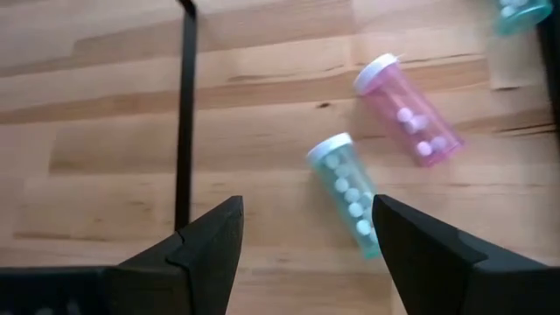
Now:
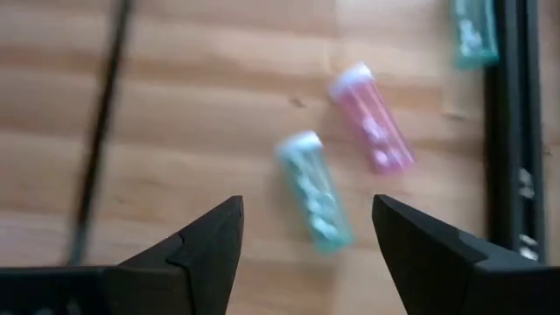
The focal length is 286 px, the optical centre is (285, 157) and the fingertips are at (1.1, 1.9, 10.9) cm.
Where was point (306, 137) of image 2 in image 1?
[338, 139]
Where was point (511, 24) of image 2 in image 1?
out of view
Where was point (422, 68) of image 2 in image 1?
[459, 45]
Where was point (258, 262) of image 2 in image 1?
[304, 272]
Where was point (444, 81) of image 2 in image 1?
[488, 53]
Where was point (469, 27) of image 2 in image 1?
out of view
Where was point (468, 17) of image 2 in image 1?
out of view
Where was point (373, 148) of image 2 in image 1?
[412, 139]
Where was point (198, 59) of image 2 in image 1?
[226, 81]
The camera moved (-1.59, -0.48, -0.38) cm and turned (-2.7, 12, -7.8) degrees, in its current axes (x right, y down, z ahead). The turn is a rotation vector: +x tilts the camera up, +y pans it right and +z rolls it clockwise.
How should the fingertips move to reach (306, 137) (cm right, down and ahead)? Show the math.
In image 1: (338, 139)
Lens distortion: small
With the camera's turn undone = (338, 139) rotated by (2.7, -12, 7.8) degrees = (281, 129)
Disparity in x = 281 - 306 = -25 px
Pixels from centre = 281 - 285 = -4 px
Depth = (focal length * move right - pixels from centre * move ahead) / disparity = (286 * (-1.59) - (-4) * (-0.38)) / (-25) = (-454.74 - 1.52) / (-25) = -456.26 / (-25) = 18.3 cm
Right of the camera = (x - centre x) * depth / focal length = (306 - 285) * 18.3 / 286 = 1.3 cm
Down from the camera = (y - centre y) * depth / focal length = (137 - 157) * 18.3 / 286 = -1.3 cm
From the fingertips = (right, down, depth) - fingertips = (1.3, -1.3, 18.3) - (1.1, 1.9, 10.9) = (0.2, -3.2, 7.4) cm
Is that point where the fingertips would close? no
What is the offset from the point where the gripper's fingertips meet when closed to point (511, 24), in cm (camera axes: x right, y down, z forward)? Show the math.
In image 1: out of view, so can't triangulate
Depth by eye: about 17.9 cm
Right of the camera: about 14.3 cm
Down from the camera: about -8.4 cm
From the fingertips = (right, down, depth) - fingertips = (14.3, -8.4, 17.9) - (1.1, 1.9, 10.9) = (13.2, -10.3, 7.0) cm
Is that point where the fingertips would close? no
